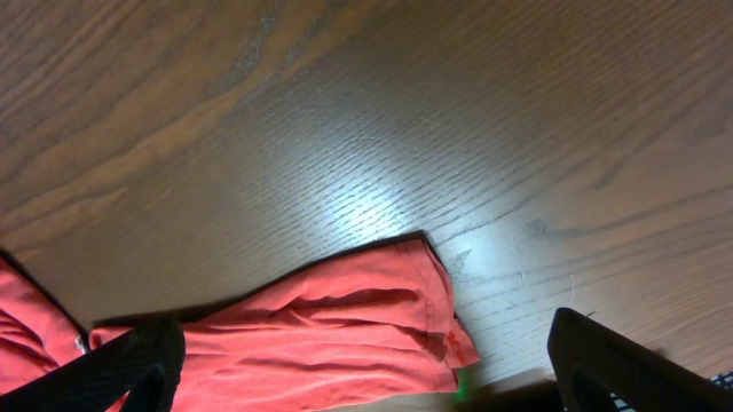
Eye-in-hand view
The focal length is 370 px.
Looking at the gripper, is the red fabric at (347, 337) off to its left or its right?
Left

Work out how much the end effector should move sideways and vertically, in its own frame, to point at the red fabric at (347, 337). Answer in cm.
1.5 cm to the left, then 17.2 cm down

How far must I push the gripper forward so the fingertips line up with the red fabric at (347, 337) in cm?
Roughly 17.8 cm

